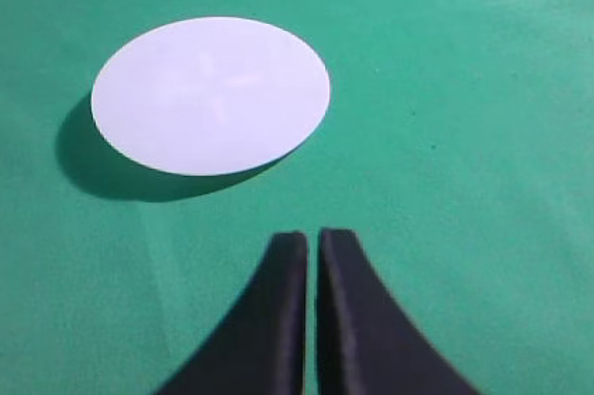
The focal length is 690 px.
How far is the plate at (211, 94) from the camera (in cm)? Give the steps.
Real size ≈ 11.9 cm
Opposite edges: (90, 96), (330, 96)
Size in pixels = 330 − 90 = 240 px
Distance from the camera = focal length × real size / size in pixels = 690 × 11.9 / 240 = 34.2 cm
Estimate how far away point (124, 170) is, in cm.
32.3
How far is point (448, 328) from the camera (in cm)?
24.4
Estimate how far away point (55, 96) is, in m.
0.374
